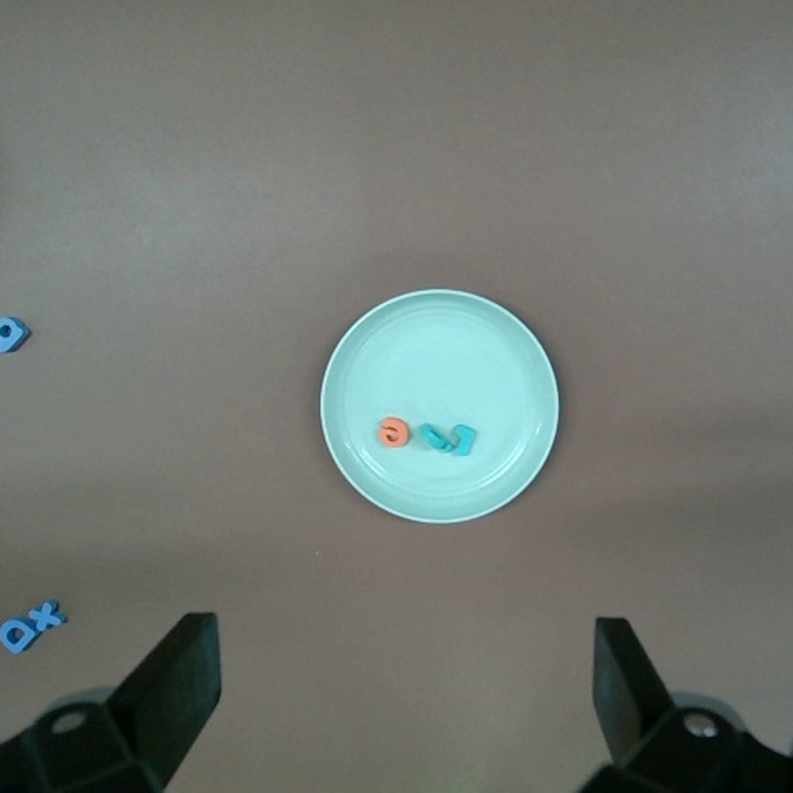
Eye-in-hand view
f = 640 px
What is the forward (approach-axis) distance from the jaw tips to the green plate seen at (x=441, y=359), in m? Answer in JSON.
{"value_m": 0.391}
